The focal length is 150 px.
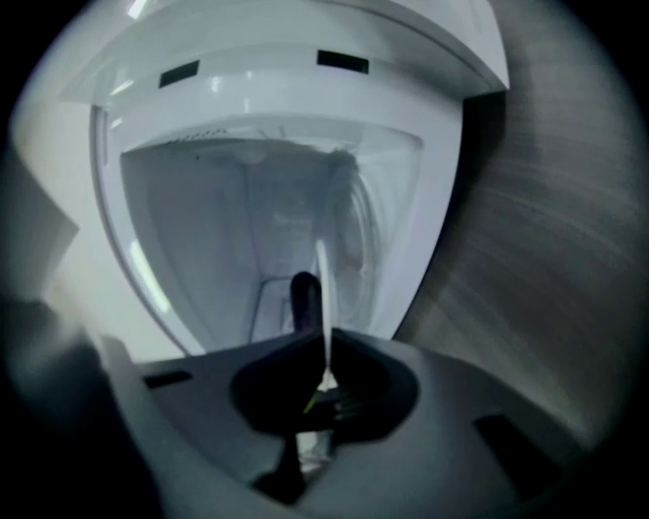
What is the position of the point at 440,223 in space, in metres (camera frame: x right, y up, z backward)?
(0.081, 0.024, -0.094)

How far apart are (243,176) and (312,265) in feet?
0.848

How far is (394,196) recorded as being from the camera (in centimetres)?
10.1

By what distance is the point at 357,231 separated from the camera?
0.167 metres

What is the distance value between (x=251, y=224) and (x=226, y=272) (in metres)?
0.116

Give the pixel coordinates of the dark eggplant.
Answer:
(305, 295)

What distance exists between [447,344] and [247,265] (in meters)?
0.350

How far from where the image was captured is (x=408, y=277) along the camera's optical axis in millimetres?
114

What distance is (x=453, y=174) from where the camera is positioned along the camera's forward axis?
0.077 metres

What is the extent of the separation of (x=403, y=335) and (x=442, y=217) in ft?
0.458

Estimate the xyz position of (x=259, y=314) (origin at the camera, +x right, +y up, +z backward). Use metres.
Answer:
(-0.139, -0.118, -0.283)

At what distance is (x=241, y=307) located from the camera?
251 mm

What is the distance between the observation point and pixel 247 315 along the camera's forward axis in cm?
25.8

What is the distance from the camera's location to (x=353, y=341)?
0.081 m

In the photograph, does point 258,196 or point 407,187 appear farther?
point 258,196

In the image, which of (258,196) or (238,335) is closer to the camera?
(238,335)

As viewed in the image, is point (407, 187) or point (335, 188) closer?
point (407, 187)

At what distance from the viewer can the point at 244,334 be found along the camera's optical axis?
22.9 centimetres
